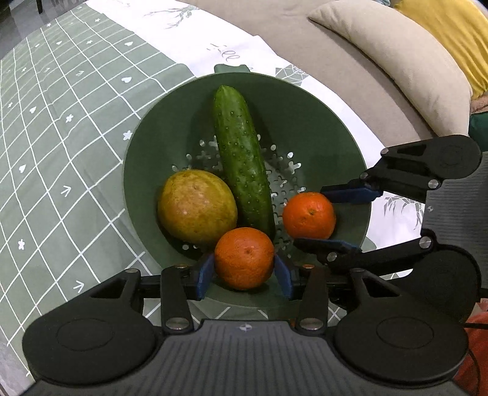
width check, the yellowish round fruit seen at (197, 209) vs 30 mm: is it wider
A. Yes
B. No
A. Yes
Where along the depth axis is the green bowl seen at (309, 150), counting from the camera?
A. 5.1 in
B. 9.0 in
B. 9.0 in
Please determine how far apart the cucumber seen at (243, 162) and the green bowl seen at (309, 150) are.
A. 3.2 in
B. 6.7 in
A. 3.2 in
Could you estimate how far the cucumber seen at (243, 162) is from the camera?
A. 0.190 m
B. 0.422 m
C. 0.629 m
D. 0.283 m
A. 0.190 m
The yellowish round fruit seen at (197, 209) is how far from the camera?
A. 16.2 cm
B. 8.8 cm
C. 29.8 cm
A. 16.2 cm
